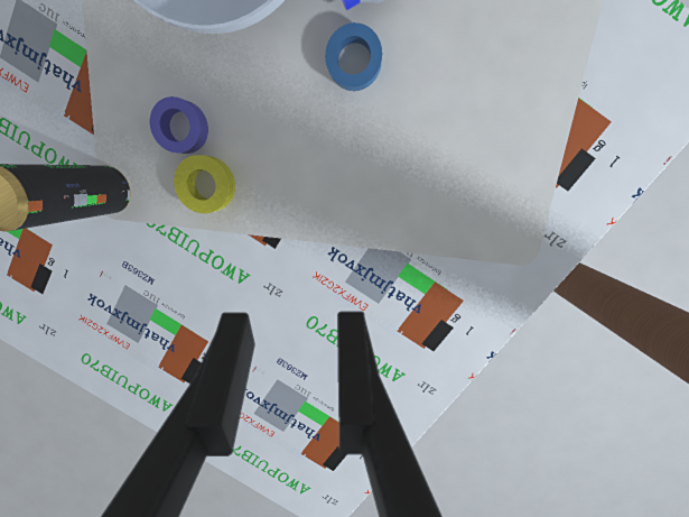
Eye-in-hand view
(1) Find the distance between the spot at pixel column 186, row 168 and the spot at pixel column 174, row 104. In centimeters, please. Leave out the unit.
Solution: 6
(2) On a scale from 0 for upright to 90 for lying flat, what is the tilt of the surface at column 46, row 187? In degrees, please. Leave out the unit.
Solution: 0
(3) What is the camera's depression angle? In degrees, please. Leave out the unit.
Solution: 75
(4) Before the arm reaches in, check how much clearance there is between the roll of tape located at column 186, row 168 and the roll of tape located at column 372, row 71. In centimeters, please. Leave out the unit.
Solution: 14
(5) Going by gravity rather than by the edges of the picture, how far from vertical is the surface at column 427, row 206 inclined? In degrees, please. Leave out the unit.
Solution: 90
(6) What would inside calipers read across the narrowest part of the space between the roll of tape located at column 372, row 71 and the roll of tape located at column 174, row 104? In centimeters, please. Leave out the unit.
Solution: 14
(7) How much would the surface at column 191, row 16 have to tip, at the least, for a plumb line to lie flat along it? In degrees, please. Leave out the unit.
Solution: 44
